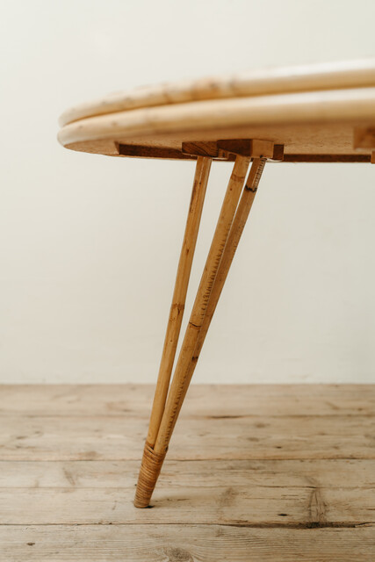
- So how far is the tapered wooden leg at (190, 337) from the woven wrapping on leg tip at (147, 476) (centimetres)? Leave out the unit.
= 19
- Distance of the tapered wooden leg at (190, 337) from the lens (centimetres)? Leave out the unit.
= 90
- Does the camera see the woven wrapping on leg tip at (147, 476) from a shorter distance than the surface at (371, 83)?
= No
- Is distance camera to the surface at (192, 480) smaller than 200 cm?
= Yes
